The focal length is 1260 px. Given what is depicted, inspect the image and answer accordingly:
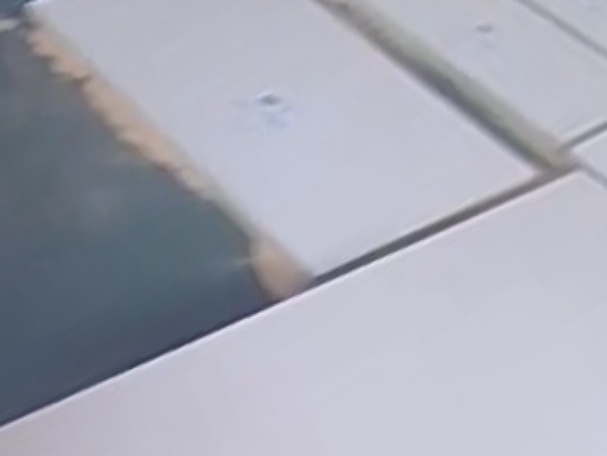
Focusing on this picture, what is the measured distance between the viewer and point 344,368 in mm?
915

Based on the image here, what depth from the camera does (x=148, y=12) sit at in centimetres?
123.0

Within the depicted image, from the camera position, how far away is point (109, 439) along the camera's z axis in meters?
0.839

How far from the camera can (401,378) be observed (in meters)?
0.915

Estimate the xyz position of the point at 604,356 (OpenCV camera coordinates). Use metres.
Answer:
(0.225, 0.097, 0.950)

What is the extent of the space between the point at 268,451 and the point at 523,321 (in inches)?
8.68

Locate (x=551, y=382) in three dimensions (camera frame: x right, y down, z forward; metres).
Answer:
(0.183, 0.114, 0.934)

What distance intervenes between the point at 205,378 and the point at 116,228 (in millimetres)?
185

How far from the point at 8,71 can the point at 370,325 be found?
446 mm

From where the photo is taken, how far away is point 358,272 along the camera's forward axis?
3.176 ft

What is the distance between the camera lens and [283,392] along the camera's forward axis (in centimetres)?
89.7

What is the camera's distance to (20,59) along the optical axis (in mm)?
1168

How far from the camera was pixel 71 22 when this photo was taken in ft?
3.954

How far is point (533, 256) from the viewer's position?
38.75 inches

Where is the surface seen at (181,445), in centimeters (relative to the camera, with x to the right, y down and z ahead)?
(-8.4, 14.9, 86.0)

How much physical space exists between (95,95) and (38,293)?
10.60 inches

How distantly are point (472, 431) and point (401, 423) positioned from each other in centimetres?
5.3

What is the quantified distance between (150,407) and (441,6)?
1.988 ft
